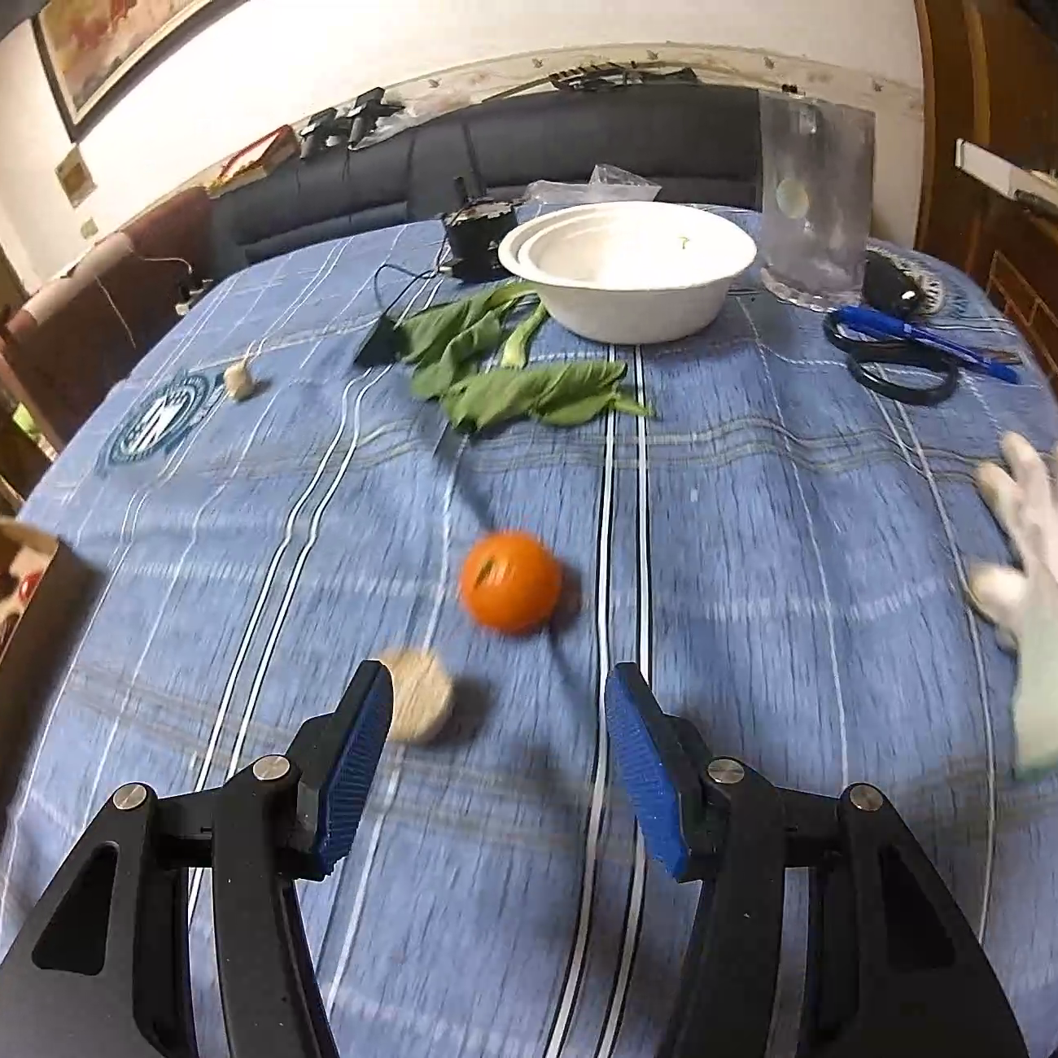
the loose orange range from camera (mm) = 154
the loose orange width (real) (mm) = 34
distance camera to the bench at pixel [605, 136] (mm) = 786
